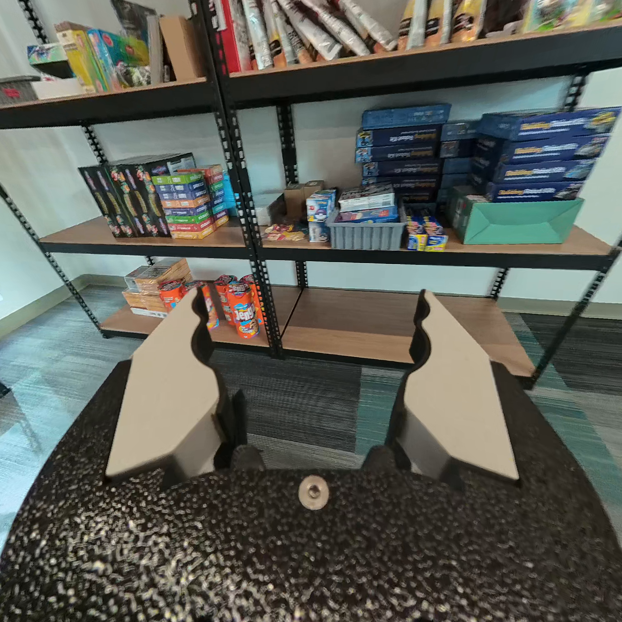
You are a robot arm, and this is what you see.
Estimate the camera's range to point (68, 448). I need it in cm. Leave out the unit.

6.0

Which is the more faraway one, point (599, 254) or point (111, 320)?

point (111, 320)

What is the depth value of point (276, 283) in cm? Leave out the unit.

190.4

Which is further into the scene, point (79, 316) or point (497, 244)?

point (79, 316)

